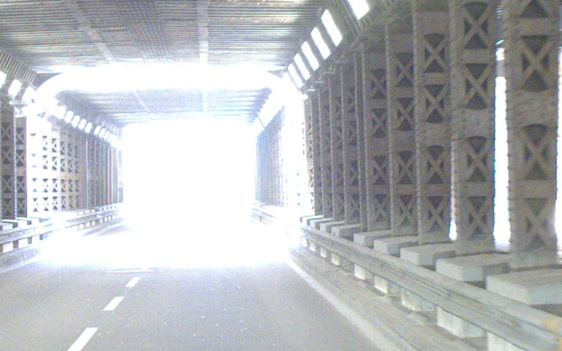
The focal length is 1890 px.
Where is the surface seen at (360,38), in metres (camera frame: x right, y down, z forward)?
(1.34, -2.30, 32.08)

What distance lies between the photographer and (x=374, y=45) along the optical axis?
32396 millimetres

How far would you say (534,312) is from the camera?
12780mm

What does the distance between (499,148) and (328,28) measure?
17674 mm

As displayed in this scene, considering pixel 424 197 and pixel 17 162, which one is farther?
pixel 17 162

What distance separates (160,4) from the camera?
33782mm

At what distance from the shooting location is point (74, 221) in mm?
56393

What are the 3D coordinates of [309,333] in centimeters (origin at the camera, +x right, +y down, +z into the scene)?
(29, 163, 1949)

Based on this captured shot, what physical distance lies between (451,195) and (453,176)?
9.1 inches

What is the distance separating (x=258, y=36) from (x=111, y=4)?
7457mm

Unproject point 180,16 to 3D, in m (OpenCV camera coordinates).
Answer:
(-1.91, -3.02, 35.93)

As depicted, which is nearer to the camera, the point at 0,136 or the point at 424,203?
the point at 424,203

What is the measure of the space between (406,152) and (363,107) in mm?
8601

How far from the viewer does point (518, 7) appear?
15501mm

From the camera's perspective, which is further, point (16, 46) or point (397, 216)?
point (16, 46)

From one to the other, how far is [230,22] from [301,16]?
1.89m

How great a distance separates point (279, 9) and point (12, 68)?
9.65m

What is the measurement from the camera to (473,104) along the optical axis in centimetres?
1879

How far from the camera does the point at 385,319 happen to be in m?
20.7

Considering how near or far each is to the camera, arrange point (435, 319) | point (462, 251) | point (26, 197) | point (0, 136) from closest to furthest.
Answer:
point (435, 319)
point (462, 251)
point (0, 136)
point (26, 197)

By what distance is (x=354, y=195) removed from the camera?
37.8 m

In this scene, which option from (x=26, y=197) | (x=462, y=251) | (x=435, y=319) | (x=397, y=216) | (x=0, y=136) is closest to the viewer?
(x=435, y=319)

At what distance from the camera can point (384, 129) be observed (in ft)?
95.8
